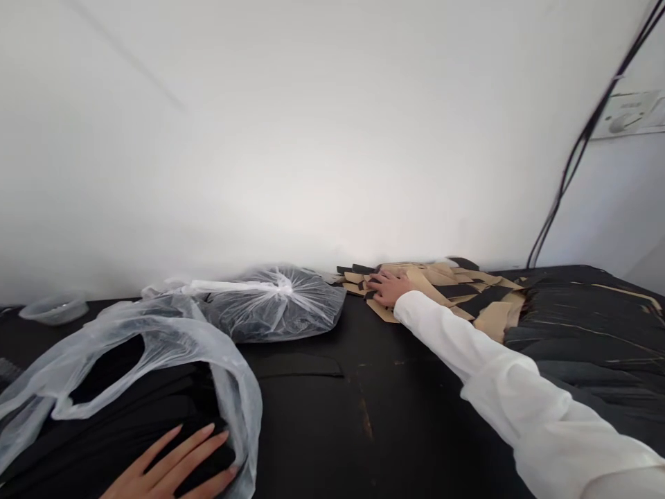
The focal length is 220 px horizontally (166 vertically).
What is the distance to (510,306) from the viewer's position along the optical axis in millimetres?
501

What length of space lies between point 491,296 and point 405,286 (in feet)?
0.616

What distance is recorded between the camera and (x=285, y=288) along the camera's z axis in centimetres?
45.6

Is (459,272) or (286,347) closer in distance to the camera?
(286,347)

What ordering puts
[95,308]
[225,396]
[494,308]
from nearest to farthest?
[225,396]
[494,308]
[95,308]

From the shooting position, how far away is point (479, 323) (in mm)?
475

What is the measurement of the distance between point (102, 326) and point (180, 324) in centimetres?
10.9

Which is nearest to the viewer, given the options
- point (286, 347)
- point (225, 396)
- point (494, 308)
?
point (225, 396)

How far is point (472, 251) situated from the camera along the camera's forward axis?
0.667m

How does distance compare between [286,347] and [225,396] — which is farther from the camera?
[286,347]

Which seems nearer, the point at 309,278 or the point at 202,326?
the point at 202,326

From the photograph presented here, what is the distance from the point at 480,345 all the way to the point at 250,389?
0.323 metres

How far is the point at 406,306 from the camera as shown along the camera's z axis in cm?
45.2

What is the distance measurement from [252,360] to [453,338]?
36.0 cm

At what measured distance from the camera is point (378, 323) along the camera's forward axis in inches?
19.81

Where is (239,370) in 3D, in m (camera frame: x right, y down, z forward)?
(-0.146, 0.248, 0.329)

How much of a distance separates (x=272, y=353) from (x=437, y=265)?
498 millimetres

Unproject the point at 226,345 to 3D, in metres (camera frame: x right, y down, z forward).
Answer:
(-0.174, 0.207, 0.346)

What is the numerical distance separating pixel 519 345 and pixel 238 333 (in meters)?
0.517

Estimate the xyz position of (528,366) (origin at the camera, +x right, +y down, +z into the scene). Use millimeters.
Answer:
(214, 172, 264)

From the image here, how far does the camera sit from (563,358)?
39.3 cm

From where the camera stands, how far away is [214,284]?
36.8 centimetres

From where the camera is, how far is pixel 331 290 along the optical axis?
50.0 cm
